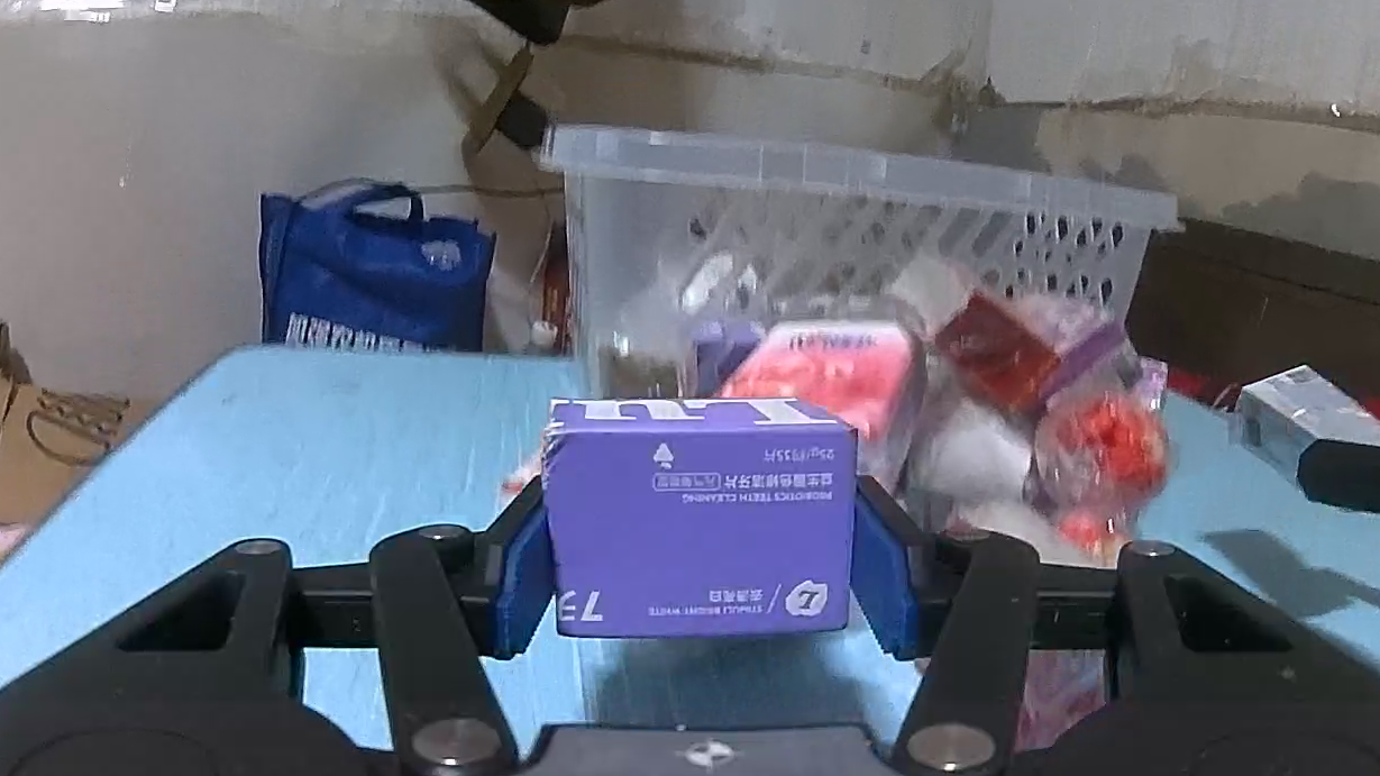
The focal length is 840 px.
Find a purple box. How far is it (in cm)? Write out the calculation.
Position in the image: (698, 518)
Endpoints: (548, 518), (851, 518)
Span in pixels = 851 - 548 = 303 px
Actual span: about 4.7 cm
Distance = focal length * actual span / span in pixels = 840 * 4.7 / 303 = 13.0 cm
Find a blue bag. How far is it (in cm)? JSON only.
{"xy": [349, 274], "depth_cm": 82.2}
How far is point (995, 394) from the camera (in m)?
0.241
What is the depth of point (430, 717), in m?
0.064
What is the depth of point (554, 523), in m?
0.125
